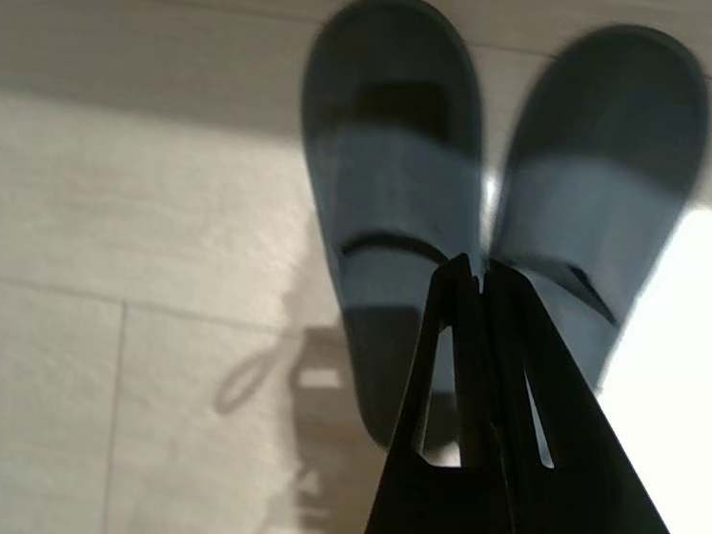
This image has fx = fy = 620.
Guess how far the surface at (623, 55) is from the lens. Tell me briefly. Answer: 32.1 cm.
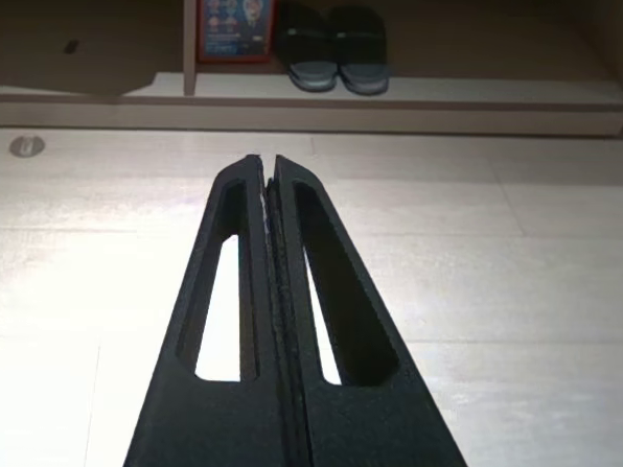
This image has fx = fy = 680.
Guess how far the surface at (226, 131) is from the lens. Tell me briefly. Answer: 120.6 cm.
